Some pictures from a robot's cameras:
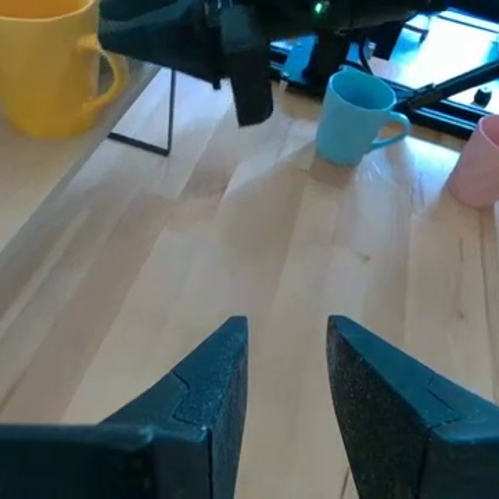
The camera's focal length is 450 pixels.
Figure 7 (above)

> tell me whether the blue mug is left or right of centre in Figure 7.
Right
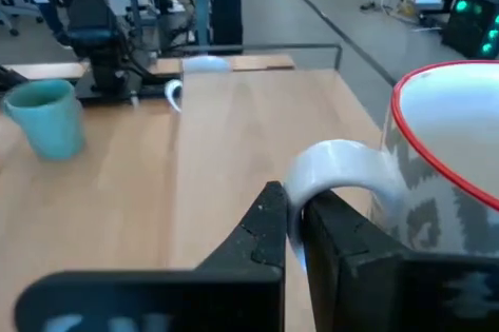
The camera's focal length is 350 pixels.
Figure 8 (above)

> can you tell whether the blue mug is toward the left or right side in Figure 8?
Left
